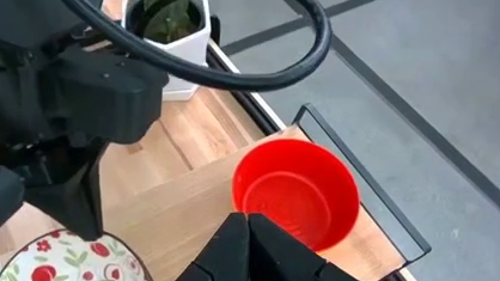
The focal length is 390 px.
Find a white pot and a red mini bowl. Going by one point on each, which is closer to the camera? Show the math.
White pot: at (189, 48), depth ≈ 57.8 cm
Red mini bowl: at (296, 187), depth ≈ 41.1 cm
Comparison: 41.1 < 57.8
Closer to the camera: red mini bowl
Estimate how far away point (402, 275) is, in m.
0.464
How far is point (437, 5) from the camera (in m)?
2.292
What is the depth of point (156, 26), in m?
0.572
